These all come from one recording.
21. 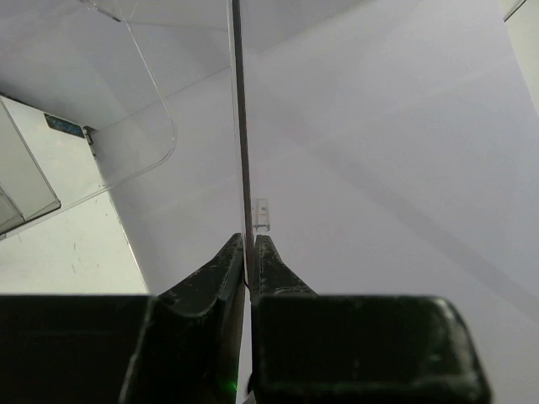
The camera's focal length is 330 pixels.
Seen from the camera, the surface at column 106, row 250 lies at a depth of 676 millimetres.
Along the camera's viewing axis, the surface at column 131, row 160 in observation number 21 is 835 millimetres out.
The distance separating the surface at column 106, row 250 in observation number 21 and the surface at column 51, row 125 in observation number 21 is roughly 281 millimetres.
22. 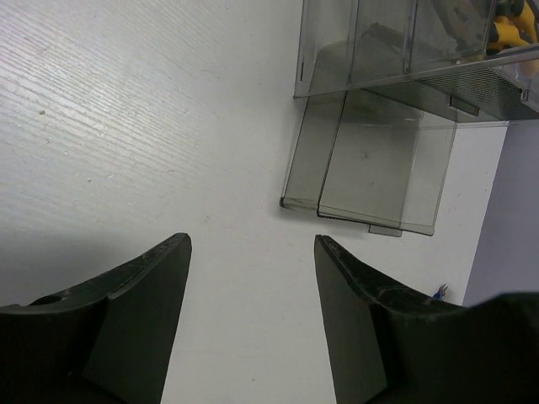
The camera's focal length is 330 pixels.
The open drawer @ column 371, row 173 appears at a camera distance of 413 millimetres.
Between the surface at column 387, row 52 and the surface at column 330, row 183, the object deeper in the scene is the surface at column 330, row 183.
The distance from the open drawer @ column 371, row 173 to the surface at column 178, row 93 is 265 millimetres.
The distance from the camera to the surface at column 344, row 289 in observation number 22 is 92 millimetres.
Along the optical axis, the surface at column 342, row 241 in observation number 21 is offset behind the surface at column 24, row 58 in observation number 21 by 234 millimetres.
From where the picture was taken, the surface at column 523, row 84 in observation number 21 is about 695 millimetres away.
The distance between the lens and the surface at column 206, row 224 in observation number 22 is 274 millimetres.
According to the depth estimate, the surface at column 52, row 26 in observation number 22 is 192 millimetres from the camera.
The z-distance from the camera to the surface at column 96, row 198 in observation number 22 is 218 millimetres.
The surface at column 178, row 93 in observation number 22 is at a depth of 245 millimetres.
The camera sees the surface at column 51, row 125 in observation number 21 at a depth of 676 millimetres.
